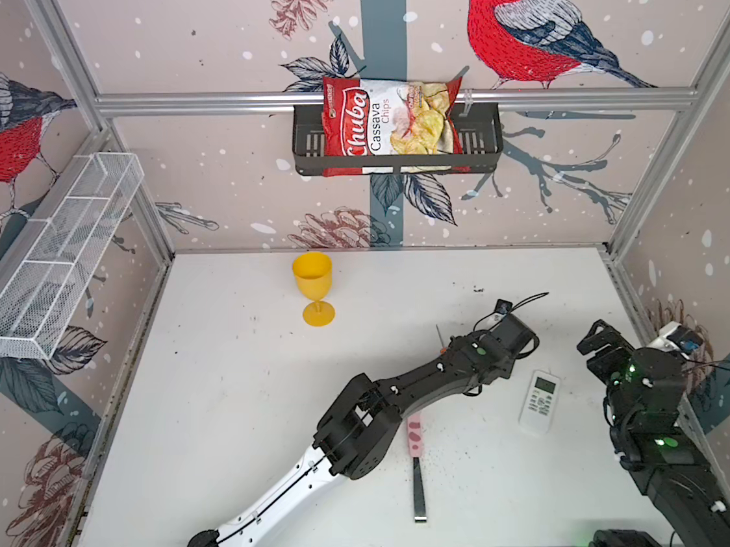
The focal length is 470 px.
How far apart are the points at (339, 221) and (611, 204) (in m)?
0.685
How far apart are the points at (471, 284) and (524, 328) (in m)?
0.360
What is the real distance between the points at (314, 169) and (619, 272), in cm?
85.9
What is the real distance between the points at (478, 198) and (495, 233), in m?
0.132
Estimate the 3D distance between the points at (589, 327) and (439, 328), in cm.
34.2
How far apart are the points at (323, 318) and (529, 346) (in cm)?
47.0
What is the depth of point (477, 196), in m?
1.171
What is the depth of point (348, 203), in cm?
117.9
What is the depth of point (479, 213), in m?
1.216
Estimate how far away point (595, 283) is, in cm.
117.8
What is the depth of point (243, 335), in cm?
107.5
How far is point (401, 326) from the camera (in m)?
1.084
